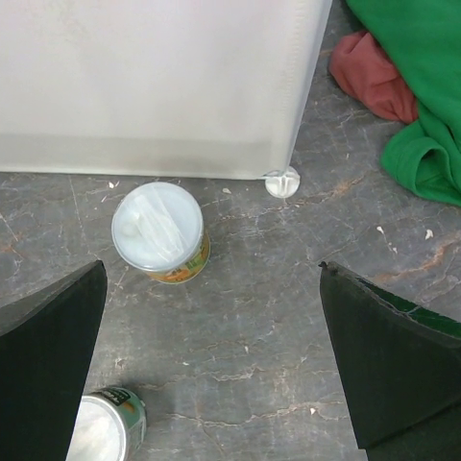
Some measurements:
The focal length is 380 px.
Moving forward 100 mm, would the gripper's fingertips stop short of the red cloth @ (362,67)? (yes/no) Yes
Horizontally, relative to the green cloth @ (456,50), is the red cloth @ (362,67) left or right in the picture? Left
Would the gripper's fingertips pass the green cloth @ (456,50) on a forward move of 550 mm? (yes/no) Yes
